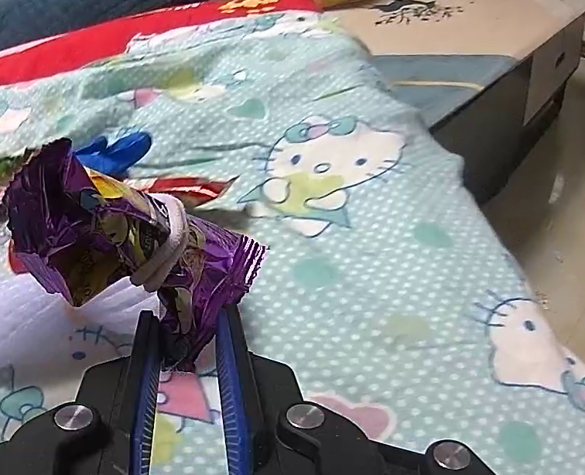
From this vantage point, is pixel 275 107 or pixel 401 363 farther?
pixel 275 107

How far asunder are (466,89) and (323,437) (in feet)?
2.33

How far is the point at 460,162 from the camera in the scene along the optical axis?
32.5cm

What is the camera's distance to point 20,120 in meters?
0.41

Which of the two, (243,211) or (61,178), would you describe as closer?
(61,178)

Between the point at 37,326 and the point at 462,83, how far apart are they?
27.28 inches

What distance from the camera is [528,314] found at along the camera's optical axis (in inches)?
8.78

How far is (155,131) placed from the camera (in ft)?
1.12

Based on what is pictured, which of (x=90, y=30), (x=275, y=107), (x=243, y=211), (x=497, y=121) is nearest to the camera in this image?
(x=243, y=211)

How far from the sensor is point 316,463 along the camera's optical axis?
0.07 metres

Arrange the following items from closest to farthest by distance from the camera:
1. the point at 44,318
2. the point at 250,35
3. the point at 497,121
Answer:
the point at 44,318, the point at 250,35, the point at 497,121

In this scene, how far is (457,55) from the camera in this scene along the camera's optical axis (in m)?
0.77

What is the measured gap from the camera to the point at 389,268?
246mm

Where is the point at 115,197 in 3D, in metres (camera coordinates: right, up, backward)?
(-0.038, 0.009, -0.097)

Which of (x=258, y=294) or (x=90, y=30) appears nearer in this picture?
(x=258, y=294)

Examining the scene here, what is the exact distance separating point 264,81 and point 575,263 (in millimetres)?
914

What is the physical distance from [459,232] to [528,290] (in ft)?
0.17

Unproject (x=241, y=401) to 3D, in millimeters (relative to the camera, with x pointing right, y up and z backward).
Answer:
(-8, -31, -85)

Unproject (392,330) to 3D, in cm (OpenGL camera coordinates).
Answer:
(4.7, -4.2, -21.4)

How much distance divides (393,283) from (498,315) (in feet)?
0.19

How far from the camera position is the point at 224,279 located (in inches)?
4.60

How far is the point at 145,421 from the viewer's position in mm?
79
